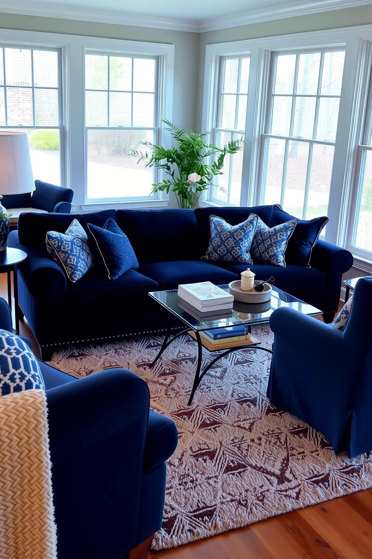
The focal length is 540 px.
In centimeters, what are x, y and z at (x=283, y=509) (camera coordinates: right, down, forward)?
(42, 100, 233)

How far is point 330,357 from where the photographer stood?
262 cm

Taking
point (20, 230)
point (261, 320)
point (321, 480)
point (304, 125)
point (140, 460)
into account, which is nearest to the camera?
point (140, 460)

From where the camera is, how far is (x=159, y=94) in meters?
6.61

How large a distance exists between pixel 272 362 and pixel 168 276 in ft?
3.81

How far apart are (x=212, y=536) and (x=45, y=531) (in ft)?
2.86

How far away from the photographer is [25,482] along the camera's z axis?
1.49 metres

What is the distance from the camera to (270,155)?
230 inches

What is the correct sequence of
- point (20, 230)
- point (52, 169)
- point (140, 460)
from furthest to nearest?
point (52, 169) → point (20, 230) → point (140, 460)

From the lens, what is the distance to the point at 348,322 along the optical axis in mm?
2516

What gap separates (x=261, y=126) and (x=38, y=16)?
2643mm

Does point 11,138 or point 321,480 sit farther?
point 11,138

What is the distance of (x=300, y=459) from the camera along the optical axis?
2656mm

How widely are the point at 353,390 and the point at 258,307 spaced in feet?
2.98

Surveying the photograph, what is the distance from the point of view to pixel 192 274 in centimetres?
400

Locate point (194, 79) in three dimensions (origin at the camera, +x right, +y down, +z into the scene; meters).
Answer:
(0.11, -2.51, 6.74)

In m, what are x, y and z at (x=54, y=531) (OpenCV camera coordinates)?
(-0.39, 0.74, 1.58)

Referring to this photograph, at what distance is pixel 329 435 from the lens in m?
2.72

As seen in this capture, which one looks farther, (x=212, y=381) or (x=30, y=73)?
(x=30, y=73)

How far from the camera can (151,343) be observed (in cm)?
394

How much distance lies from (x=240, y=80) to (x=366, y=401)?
459 cm

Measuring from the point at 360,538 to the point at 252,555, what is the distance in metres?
0.48

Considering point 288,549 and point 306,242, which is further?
point 306,242
